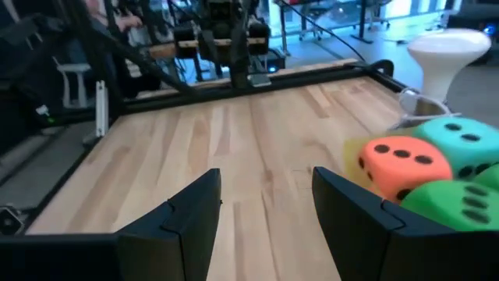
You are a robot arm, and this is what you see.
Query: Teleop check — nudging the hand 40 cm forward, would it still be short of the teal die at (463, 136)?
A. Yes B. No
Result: B
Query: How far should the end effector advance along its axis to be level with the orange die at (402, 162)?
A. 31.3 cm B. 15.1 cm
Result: B
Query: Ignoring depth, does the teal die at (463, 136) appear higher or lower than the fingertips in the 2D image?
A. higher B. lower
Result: A
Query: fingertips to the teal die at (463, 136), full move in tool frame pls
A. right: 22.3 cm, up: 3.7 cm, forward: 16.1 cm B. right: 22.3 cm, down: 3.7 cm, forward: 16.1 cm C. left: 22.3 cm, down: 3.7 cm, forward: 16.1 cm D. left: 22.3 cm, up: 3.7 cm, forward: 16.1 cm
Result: B
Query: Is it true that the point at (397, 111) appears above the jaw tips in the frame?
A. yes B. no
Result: A
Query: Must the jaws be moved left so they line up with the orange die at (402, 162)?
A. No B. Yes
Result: A
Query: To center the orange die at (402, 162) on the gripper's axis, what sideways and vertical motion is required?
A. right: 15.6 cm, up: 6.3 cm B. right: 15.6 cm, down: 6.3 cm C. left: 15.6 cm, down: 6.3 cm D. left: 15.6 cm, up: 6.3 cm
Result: B
